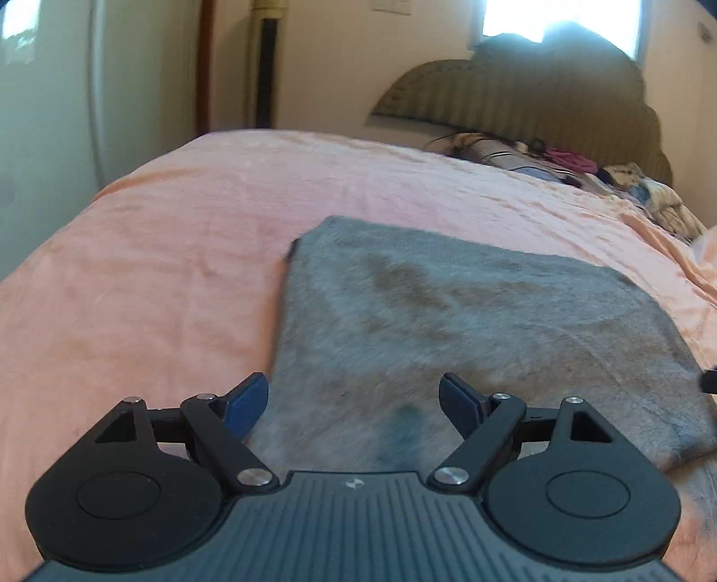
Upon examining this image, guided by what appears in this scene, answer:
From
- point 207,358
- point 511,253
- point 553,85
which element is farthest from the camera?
point 553,85

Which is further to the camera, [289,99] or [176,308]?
[289,99]

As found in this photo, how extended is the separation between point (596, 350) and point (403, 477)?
0.703 ft

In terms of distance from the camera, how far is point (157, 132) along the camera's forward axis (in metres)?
0.94

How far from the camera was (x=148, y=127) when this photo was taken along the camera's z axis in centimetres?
87.4

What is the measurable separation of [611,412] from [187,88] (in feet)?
5.22

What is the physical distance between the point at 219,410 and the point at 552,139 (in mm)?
1793

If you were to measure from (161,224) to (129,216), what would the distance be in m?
0.05

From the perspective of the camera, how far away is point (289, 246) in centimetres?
28.8

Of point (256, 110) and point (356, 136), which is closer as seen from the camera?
point (256, 110)

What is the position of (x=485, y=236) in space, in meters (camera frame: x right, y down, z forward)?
(0.156, -0.074, 0.372)

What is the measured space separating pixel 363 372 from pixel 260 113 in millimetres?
1181

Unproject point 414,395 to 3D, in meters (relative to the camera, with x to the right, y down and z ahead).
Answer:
(0.034, 0.054, 0.178)

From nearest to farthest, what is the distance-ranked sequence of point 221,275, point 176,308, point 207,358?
point 207,358
point 176,308
point 221,275

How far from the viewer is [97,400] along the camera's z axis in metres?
0.14

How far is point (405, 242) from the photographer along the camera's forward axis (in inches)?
12.40

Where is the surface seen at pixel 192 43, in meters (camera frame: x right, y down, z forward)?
(-0.670, -1.059, 0.971)

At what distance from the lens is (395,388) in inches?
7.12

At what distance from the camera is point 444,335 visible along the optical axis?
22.1cm

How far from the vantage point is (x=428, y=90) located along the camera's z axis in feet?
3.94

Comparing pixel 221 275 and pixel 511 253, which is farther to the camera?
pixel 511 253

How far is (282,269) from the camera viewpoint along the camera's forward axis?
0.851 feet

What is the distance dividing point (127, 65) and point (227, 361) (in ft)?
3.34
